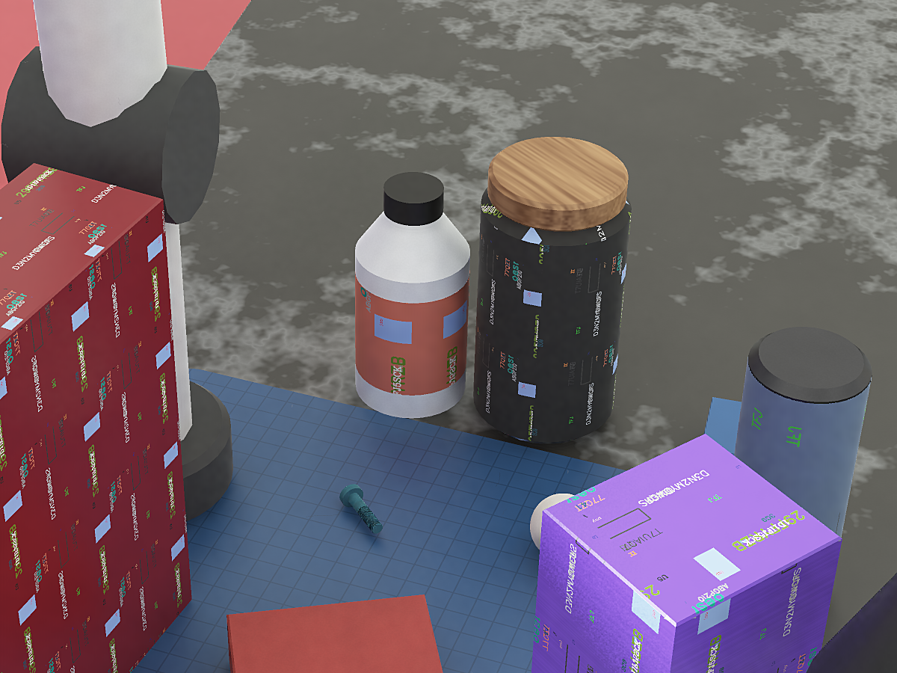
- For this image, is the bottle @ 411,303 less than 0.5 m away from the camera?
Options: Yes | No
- No
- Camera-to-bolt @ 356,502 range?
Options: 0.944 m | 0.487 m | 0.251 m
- 0.944 m
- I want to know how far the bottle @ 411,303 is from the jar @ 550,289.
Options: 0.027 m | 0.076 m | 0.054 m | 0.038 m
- 0.076 m
